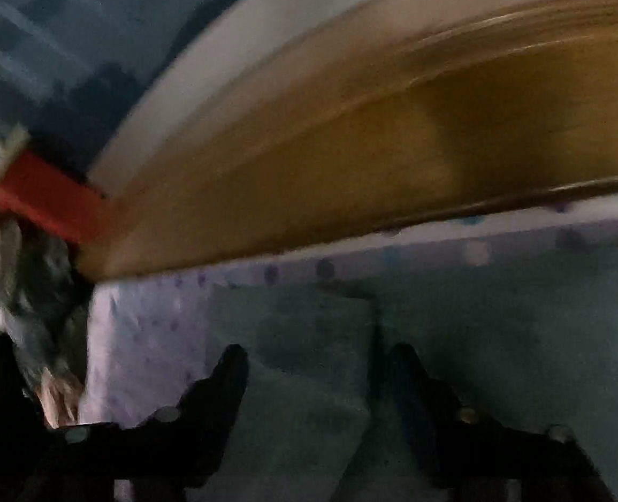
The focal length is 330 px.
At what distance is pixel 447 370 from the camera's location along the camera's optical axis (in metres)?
0.15

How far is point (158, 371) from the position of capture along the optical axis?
325 mm

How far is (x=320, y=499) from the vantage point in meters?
0.15

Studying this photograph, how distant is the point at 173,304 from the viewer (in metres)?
0.35

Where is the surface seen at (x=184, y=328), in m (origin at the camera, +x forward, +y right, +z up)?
(0.320, -0.130, -0.080)

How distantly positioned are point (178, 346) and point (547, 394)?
0.32 metres

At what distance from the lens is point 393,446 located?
0.15 meters

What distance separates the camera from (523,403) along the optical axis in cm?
12.1

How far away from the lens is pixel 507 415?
0.12 meters

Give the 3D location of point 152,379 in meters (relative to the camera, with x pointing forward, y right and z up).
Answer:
(0.325, -0.180, -0.145)

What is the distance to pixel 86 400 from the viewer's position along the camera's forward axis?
1.432 ft

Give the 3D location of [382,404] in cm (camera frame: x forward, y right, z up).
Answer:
(16.8, 4.2, -8.6)

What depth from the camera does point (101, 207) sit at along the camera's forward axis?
1.540 feet
